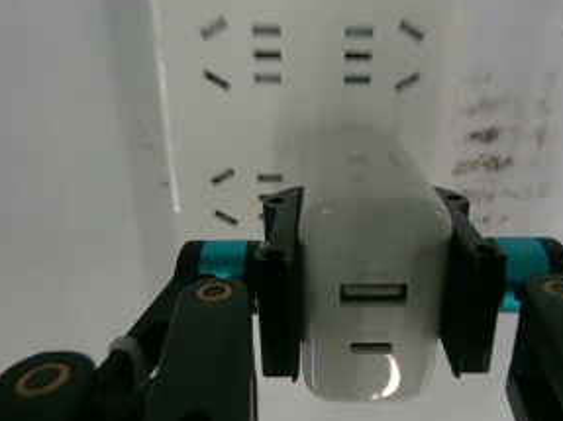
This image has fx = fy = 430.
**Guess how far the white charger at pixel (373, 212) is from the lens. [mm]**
79 mm

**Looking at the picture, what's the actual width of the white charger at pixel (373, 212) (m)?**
0.028 m

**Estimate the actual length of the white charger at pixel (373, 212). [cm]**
7.2 cm

